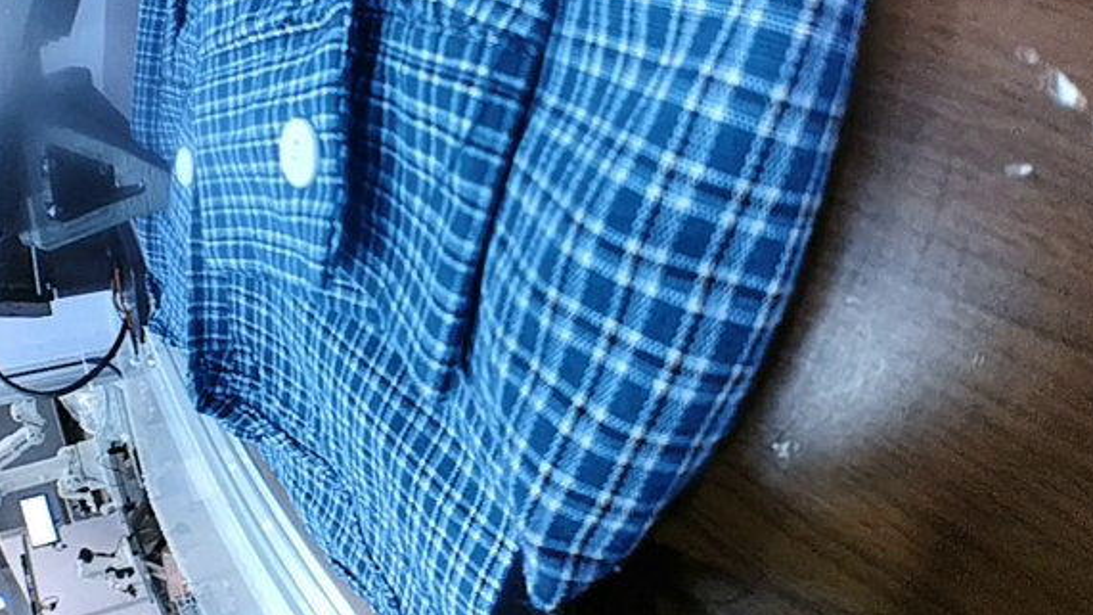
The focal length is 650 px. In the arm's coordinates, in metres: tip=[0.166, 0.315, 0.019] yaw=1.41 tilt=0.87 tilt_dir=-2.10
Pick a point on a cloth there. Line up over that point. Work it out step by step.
Cloth there: pixel (575, 527)
Going straight down, the gripper lands at: (592, 557)
Offset right in the picture: about 0.016 m (as if seen from straight overhead; perspective puts the point's pixel left of the landing spot)
Offset up in the picture: about 0.023 m
Picture right, in the arm's axes = (cos(yaw), sin(yaw)) = (cos(1.41), sin(1.41)) = (0.160, 0.987)
Picture up, in the arm's axes = (-sin(yaw), cos(yaw)) = (-0.987, 0.160)
Move = offset right * picture right + offset up * picture up = 0.016 * (0.160, 0.987) + 0.023 * (-0.987, 0.160) = (-0.020, 0.019) m
Target = tip + move = (0.166, 0.315) + (-0.020, 0.019) = (0.146, 0.334) m
Length of the move = sqrt((-0.020)^2 + 0.019^2) = 0.028 m
Already lined up (within 0.02 m)? 0.028 >= 0.02, so no
